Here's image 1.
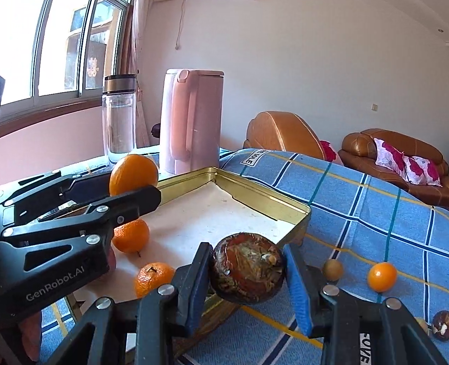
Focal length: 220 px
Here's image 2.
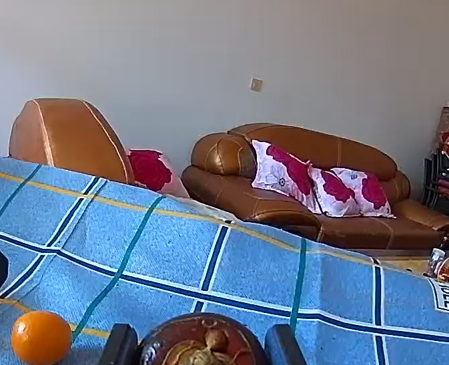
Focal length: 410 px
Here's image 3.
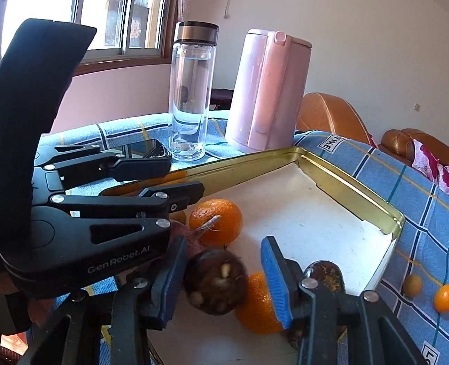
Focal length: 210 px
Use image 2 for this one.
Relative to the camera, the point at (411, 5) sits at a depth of 3526 millimetres.
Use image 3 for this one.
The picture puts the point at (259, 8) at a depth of 1745 millimetres.
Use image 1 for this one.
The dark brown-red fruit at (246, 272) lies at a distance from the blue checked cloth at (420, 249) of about 338 millimetres.
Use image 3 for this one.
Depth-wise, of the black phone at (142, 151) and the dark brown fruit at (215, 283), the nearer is the dark brown fruit.
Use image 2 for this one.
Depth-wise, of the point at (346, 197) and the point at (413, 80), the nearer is the point at (346, 197).
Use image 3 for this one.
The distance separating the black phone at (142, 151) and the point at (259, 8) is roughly 2384 millimetres.
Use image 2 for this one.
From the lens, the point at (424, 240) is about 2802 millimetres away.
